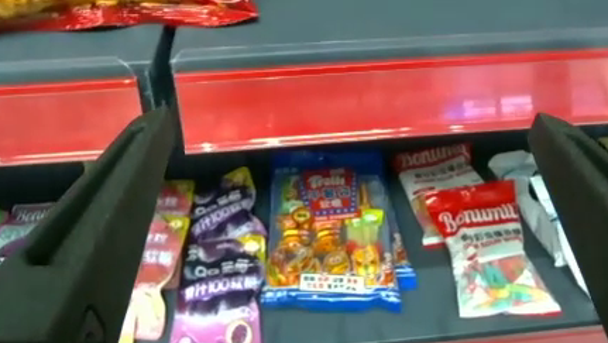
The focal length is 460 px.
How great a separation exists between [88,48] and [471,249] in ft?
1.608

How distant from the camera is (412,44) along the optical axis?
9.15 inches

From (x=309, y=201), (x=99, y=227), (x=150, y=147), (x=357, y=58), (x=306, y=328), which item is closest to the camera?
(x=99, y=227)

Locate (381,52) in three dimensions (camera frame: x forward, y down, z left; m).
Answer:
(0.232, -0.060, -0.040)

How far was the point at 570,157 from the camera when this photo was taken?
0.355 ft

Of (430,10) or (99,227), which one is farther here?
(430,10)

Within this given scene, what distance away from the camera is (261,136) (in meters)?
0.241

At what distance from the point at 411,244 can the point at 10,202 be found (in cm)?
57.6

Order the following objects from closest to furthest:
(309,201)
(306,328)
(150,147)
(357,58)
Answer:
(150,147), (357,58), (306,328), (309,201)

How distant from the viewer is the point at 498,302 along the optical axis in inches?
21.66

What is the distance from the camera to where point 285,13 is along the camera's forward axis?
0.261 meters

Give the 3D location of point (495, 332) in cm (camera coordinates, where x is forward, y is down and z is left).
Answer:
(53.7, 18.5, -22.2)

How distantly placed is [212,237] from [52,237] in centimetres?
54.8

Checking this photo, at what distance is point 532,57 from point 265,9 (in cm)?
14.8

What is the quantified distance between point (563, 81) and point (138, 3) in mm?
231

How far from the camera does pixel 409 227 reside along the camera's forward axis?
62.5cm

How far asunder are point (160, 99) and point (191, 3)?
5.8cm

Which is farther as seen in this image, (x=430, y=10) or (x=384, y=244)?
(x=384, y=244)

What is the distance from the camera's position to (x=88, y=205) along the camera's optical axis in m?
0.092

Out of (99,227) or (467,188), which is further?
(467,188)

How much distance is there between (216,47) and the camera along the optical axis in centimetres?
24.0

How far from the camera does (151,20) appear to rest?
257 millimetres

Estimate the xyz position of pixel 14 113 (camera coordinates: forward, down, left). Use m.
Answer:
(0.234, -0.029, 0.144)
